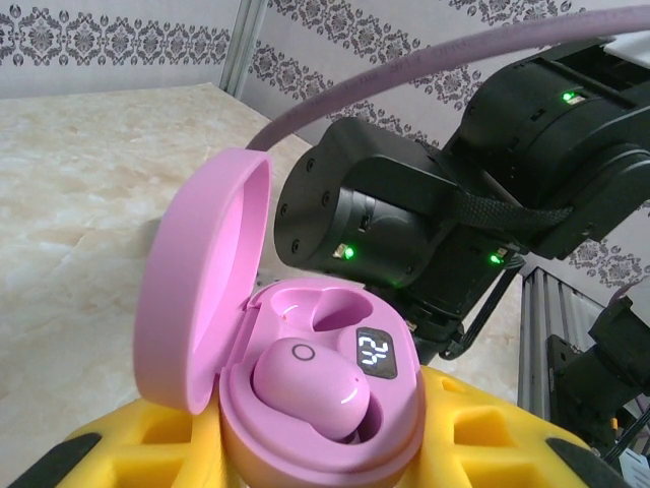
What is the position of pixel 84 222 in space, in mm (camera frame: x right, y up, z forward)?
(-229, 25, 389)

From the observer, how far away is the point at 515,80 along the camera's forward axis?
0.618 feet

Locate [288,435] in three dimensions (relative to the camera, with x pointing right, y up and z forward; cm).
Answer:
(-0.5, -3.0, 6.4)

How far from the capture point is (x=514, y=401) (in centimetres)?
43.1

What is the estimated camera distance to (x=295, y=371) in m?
0.07

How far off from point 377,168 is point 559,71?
10.6cm

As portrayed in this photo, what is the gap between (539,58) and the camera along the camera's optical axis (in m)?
0.19

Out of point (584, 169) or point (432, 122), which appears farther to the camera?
point (432, 122)

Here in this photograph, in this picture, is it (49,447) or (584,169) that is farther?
(49,447)

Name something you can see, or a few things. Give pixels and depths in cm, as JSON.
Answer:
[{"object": "open pink charging case", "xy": [325, 460], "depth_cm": 6.1}, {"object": "lid", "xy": [198, 286], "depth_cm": 5.7}]

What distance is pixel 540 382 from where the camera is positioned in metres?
0.47

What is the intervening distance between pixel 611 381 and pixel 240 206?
49.5cm

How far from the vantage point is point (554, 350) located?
1.729ft

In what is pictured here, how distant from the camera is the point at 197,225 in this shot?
60 mm

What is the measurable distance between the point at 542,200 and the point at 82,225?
0.39 meters

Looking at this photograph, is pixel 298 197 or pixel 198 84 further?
pixel 198 84

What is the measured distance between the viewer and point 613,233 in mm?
666

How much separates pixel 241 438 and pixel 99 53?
68.4 centimetres
